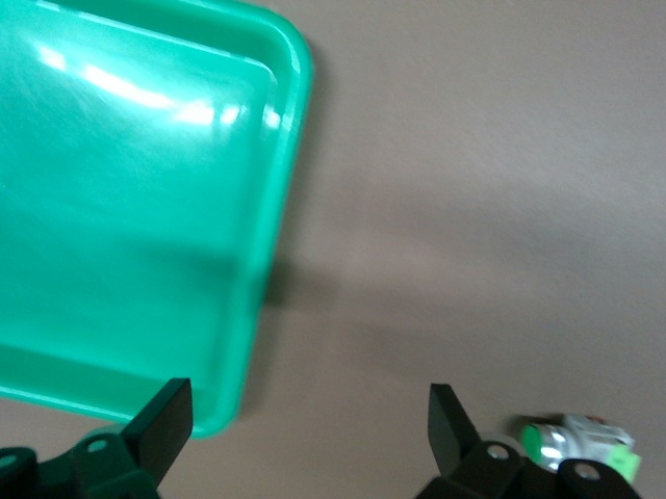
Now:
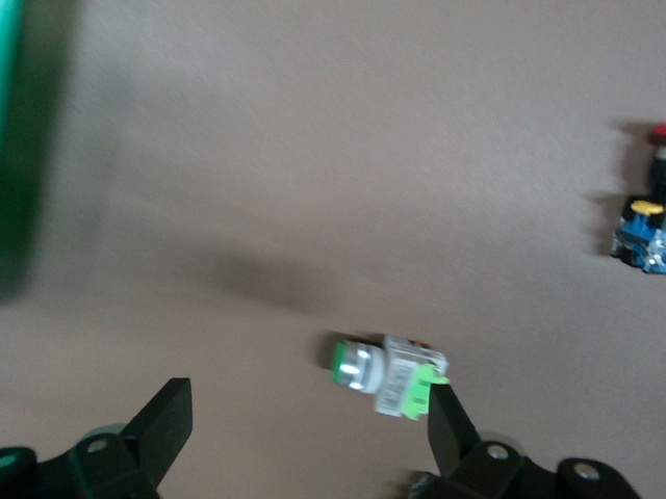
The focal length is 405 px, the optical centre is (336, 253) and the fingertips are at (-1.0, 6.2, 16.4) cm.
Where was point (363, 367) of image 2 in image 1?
[562, 450]
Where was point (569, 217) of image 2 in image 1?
out of view
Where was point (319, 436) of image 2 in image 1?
out of view
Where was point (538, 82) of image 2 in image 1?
out of view
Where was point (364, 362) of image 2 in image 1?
[561, 445]
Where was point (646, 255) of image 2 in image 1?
out of view
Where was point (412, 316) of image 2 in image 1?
[588, 395]
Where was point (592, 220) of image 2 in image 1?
out of view
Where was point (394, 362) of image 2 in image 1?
[590, 444]
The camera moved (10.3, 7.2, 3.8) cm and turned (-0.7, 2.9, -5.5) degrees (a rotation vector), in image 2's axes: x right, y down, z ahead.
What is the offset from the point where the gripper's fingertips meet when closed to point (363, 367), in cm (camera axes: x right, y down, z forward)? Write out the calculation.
In image 1: (562, 450)
Lens distortion: small
With the camera's turn undone = (562, 450) rotated by (0.7, -2.9, 5.5) degrees = (516, 458)
Parallax in x = 516 - 363 = 153 px
Pixels from centre = 516 - 336 = 180 px
Depth = (focal length * move right - pixels from centre * move ahead) / parallax = (405 * 10.3 - 180 * 3.8) / 153 = (4171.5 - 684) / 153 = 3487.5 / 153 = 22.8 cm
Right of the camera = (x - centre x) * depth / focal length = (363 - 336) * 22.8 / 405 = 1.5 cm
Down from the camera = (y - centre y) * depth / focal length = (367 - 253) * 22.8 / 405 = 6.4 cm
From the fingertips = (right, down, depth) - fingertips = (1.5, 6.4, 22.8) - (-1.0, 6.2, 16.4) = (2.5, 0.2, 6.4) cm
Between the fingers? no
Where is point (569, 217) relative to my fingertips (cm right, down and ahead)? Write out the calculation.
In image 1: out of view, so can't triangulate
Depth by eye: about 23.3 cm
Right of the camera: about 13.6 cm
Down from the camera: about -2.1 cm
From the fingertips = (right, down, depth) - fingertips = (13.6, -2.1, 23.3) - (-1.0, 6.2, 16.4) = (14.6, -8.3, 6.9) cm
Between the fingers? no
